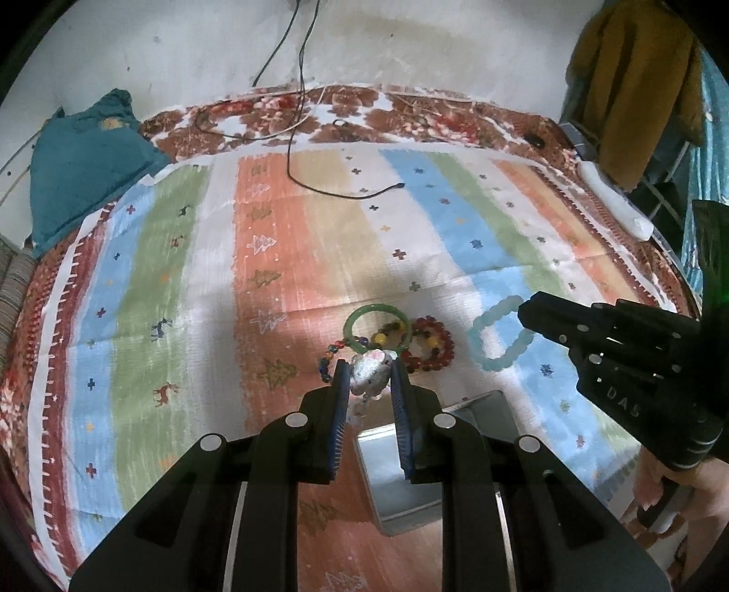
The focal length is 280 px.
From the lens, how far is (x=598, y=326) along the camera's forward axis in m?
0.12

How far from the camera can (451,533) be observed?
0.135 feet

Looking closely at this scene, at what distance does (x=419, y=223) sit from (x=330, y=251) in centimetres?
16.2

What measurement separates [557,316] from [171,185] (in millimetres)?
636

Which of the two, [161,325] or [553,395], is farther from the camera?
[553,395]

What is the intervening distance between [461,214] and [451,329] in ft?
0.84

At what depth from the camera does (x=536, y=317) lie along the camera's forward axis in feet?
0.49

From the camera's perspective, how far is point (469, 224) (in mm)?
471

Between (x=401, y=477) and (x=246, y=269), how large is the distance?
0.31 m

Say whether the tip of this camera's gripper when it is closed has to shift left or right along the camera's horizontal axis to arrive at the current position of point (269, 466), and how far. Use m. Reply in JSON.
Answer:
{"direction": "left", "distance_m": 0.024}

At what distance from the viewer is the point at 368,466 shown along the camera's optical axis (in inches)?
9.25

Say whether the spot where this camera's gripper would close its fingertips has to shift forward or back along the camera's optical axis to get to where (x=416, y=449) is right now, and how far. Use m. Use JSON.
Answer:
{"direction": "back", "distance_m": 0.062}

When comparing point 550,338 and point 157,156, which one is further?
point 157,156

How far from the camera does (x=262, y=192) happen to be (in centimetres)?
44.2

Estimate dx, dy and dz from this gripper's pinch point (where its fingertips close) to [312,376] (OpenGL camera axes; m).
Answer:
(-0.060, -0.045, -0.152)

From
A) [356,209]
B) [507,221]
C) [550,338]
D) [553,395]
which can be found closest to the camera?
[550,338]

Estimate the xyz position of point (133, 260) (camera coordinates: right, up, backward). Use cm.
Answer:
(-37.7, 6.4, -32.5)

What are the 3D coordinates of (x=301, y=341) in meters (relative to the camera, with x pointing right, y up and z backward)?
(-0.076, -0.045, -0.304)

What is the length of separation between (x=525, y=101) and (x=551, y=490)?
138.9 cm

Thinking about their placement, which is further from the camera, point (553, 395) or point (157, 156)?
point (157, 156)

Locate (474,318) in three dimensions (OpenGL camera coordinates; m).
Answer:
(0.139, -0.024, -0.355)

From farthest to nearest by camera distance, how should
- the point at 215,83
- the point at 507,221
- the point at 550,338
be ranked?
the point at 215,83
the point at 507,221
the point at 550,338

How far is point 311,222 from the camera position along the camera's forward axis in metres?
0.42

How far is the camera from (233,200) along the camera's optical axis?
422mm

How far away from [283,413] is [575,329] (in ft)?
0.84

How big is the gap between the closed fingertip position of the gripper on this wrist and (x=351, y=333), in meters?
0.19

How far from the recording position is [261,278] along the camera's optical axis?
343 mm
